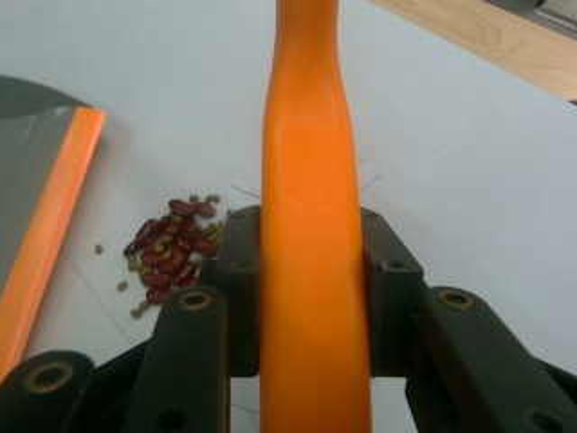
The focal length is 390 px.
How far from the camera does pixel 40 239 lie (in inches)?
7.67

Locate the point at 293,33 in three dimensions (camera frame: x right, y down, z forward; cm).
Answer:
(0.1, -5.0, 10.7)

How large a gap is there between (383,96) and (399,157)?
0.175 feet

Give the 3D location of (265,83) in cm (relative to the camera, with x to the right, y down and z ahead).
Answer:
(-1.6, -9.4, 27.7)

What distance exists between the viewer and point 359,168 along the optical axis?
0.789ft

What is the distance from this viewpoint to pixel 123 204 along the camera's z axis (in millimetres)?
224

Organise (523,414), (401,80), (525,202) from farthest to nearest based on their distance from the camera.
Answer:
(401,80), (525,202), (523,414)

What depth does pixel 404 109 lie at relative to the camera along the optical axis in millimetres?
266

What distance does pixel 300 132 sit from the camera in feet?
0.319

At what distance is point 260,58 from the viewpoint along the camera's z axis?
0.949 feet

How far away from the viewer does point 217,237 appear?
0.212 metres

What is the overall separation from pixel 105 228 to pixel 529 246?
0.761 ft

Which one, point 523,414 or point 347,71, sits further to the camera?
point 347,71

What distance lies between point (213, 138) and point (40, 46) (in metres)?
0.174

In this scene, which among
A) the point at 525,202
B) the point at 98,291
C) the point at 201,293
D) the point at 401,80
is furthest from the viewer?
the point at 401,80

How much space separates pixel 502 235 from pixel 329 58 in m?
0.162

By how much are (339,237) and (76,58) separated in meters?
0.293

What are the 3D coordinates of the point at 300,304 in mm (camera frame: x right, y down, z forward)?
(2, 18, 81)

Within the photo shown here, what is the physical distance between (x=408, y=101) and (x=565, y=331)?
161 mm

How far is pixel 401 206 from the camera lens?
227 millimetres

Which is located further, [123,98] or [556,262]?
[123,98]

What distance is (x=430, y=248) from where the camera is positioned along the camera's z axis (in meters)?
0.214

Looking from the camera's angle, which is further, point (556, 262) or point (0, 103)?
point (0, 103)
